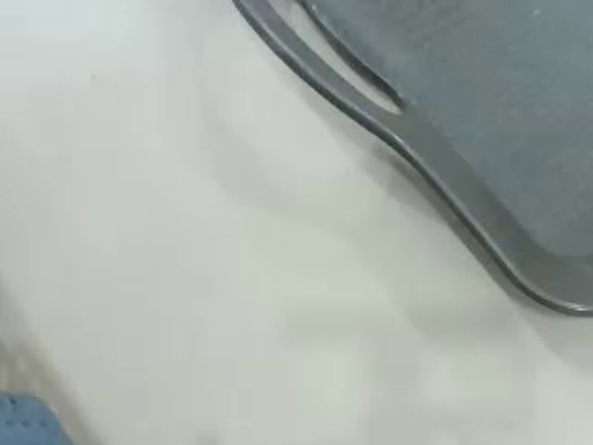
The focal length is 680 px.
between pixel x=159, y=47 and pixel x=474, y=429 which is further from camera pixel x=159, y=47
between pixel x=184, y=30 and pixel x=502, y=197 which is further from camera pixel x=184, y=30
between pixel x=51, y=126 and pixel x=229, y=395 which is further from camera pixel x=51, y=126
How far does the camera sit from pixel x=483, y=126? (Unit: centimeters) 24.9 cm
